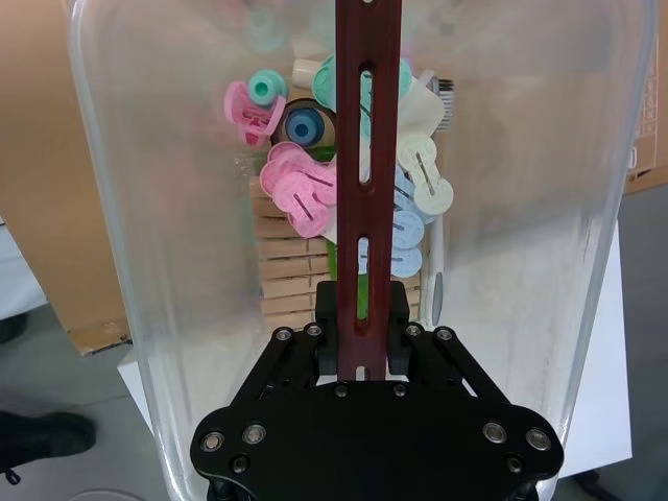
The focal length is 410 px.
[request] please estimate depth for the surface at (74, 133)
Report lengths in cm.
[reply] 35.4cm
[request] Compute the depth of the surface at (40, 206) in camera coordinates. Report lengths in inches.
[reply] 14.6in
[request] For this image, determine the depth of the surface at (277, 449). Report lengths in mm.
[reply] 104mm
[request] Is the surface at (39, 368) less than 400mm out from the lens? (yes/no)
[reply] No
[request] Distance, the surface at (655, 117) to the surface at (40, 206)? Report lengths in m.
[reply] 0.587m
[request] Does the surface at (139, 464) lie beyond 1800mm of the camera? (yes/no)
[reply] No
